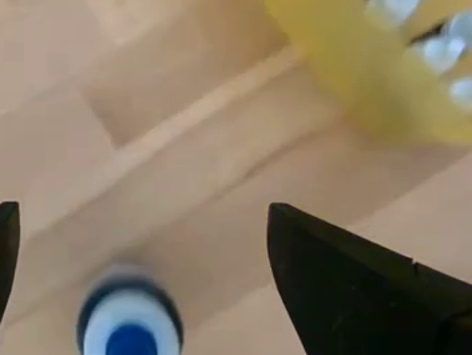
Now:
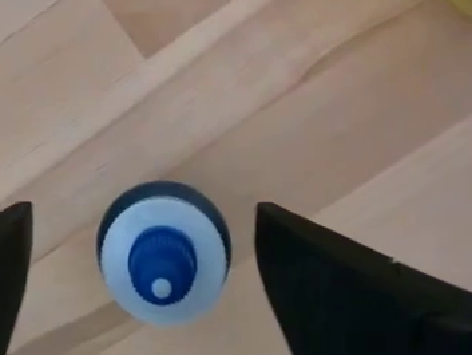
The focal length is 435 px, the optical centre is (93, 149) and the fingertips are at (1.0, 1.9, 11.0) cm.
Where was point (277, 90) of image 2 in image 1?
[225, 185]
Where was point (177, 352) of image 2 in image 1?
out of view
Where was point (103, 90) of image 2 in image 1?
[79, 174]
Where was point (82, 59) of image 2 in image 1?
[62, 145]
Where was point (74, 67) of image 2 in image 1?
[54, 151]
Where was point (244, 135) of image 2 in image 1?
[196, 223]
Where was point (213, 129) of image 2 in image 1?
[171, 215]
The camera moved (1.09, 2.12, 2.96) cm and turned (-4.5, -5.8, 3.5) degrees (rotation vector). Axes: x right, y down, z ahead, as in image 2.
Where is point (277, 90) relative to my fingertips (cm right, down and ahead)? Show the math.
Same point in image 1: (225, 185)
Lens distortion: small
With the camera's turn undone = (225, 185) rotated by (4.5, 5.8, -3.5) degrees = (275, 142)
Disparity in y = 142 − 90 = 52 px
Pixels from centre = 142 − 149 = -7 px
Depth = (focal length × move down − pixels from centre × move ahead) ÷ disparity = (435 × 2.12 − (-7) × 2.96) ÷ 52 = (922.2 − (-20.72)) ÷ 52 = 942.92 ÷ 52 = 18.1 cm
Right of the camera = (x − centre x) × depth ÷ focal length = (277 − 93) × 18.1 ÷ 435 = 7.7 cm
Down from the camera = (y − centre y) × depth ÷ focal length = (90 − 149) × 18.1 ÷ 435 = -2.5 cm
Offset = (right, down, depth) − fingertips = (7.7, -2.5, 18.1) − (1.0, 1.9, 11.0) = (6.7, -4.4, 7.1) cm
Would the fingertips close on that exact spot? no
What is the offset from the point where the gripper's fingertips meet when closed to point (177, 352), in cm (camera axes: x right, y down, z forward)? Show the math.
Same point in image 1: out of view, so can't triangulate
Depth by eye ≈ 17.5 cm
Right of the camera = (x − centre x) × depth ÷ focal length = (177 − 93) × 17.5 ÷ 435 = 3.4 cm
Down from the camera = (y − centre y) × depth ÷ focal length = (352 − 149) × 17.5 ÷ 435 = 8.2 cm
Offset = (right, down, depth) − fingertips = (3.4, 8.2, 17.5) − (1.0, 1.9, 11.0) = (2.4, 6.3, 6.5) cm
Would the fingertips close on that exact spot? no
